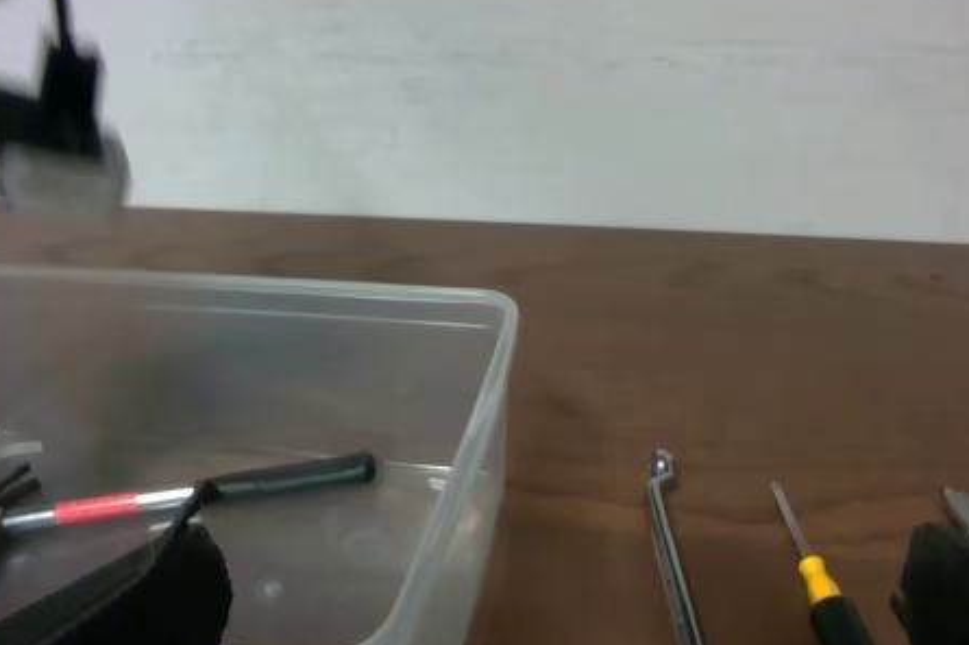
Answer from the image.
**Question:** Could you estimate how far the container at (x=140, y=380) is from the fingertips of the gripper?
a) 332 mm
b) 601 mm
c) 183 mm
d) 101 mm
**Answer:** a

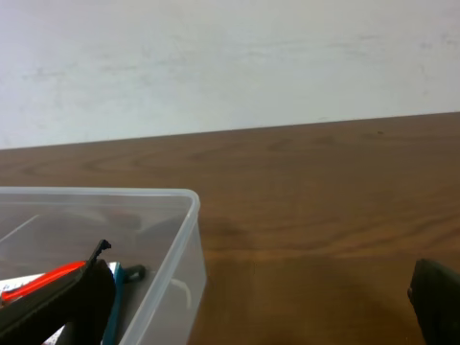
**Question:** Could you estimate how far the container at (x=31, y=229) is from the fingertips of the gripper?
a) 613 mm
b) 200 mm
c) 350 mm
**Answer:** c

